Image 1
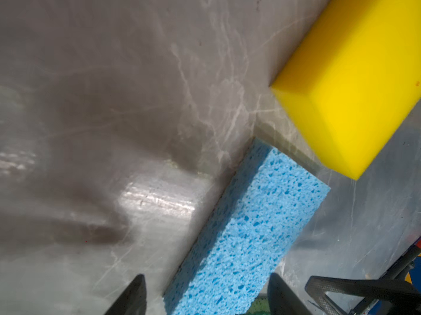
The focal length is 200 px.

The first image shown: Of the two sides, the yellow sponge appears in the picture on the right.
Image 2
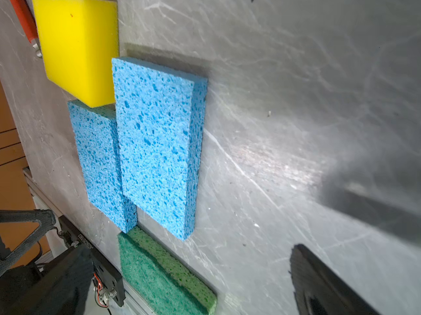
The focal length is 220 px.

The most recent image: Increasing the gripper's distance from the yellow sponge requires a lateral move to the right.
